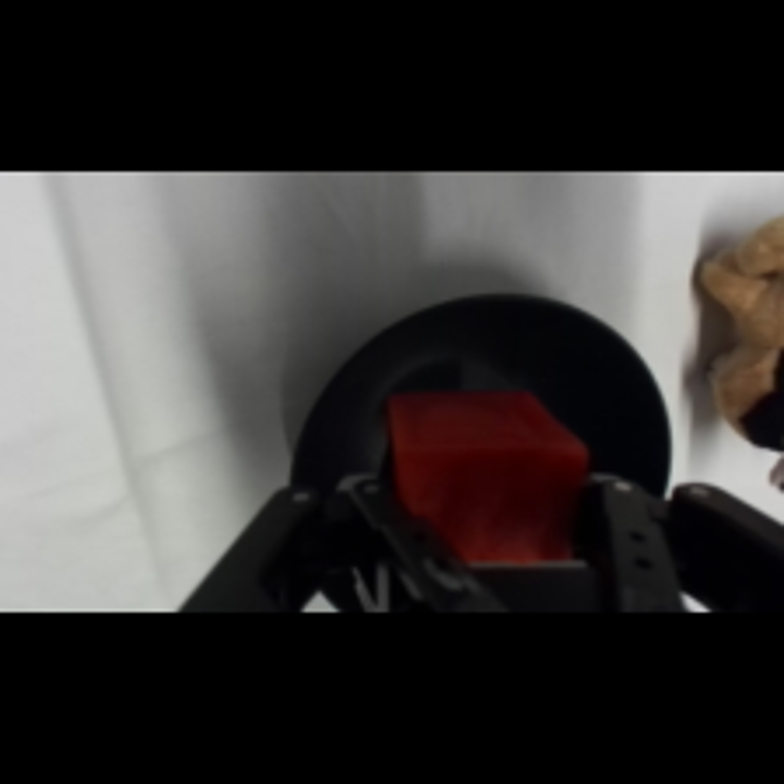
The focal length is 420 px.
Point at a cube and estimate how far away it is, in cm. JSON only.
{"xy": [481, 477], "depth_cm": 11.7}
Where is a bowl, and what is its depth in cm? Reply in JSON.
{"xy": [621, 376], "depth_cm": 18.4}
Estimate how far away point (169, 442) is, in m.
0.220
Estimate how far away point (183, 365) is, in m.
0.210
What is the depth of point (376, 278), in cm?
21.2
